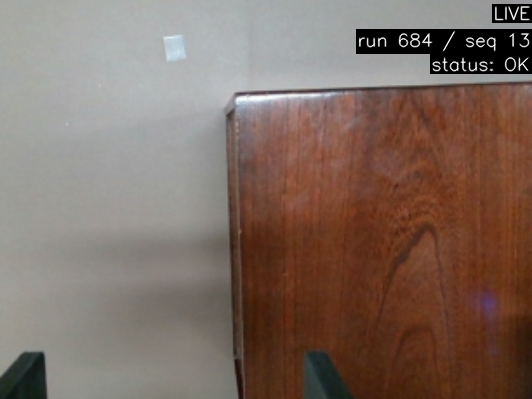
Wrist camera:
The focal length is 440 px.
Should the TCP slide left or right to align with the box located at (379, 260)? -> right
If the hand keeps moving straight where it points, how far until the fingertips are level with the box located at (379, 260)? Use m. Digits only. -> 0.205
